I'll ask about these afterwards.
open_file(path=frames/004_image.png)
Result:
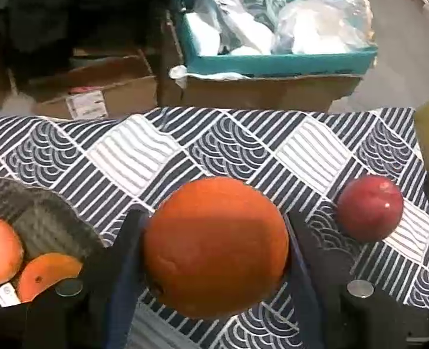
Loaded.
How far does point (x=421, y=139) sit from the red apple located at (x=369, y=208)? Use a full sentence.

Measured in 3D, the distance from the red apple located at (x=369, y=208) to point (x=421, y=139) is 8.1 inches.

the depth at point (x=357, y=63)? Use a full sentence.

The distance between the camera and point (x=357, y=63) comes out to 23.4 inches.

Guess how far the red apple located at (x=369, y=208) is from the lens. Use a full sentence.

In camera coordinates, the red apple located at (x=369, y=208) has a depth of 13.2 inches.

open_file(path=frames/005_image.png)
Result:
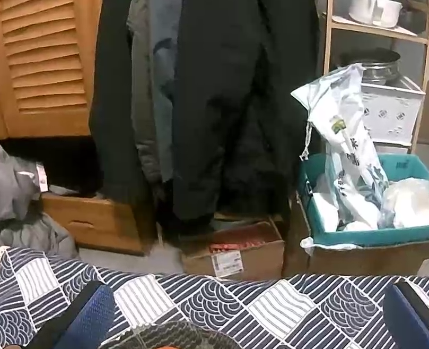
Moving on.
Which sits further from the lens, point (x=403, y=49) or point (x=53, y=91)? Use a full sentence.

Depth comparison of point (x=53, y=91) and point (x=403, y=49): the farther is point (x=403, y=49).

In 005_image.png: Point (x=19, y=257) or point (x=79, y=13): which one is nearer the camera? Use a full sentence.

The nearer to the camera, of point (x=19, y=257) and point (x=79, y=13), is point (x=19, y=257).

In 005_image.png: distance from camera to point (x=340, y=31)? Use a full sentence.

The camera sees point (x=340, y=31) at a depth of 36.2 inches.

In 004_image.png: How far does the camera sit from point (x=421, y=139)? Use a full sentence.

Along the camera's viewing axis, point (x=421, y=139) is 5.7 inches out.

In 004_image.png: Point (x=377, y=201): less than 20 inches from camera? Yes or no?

yes

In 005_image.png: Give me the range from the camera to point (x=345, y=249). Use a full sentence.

Point (x=345, y=249) lies at roughly 23.4 inches from the camera.

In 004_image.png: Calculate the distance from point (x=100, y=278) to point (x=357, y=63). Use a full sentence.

Measured point to point, point (x=100, y=278) and point (x=357, y=63) are 24.6 inches apart.

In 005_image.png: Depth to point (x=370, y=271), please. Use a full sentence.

The camera is separated from point (x=370, y=271) by 25.3 inches.

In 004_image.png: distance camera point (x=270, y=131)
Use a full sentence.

The estimated depth of point (x=270, y=131) from the camera is 16.1 inches.

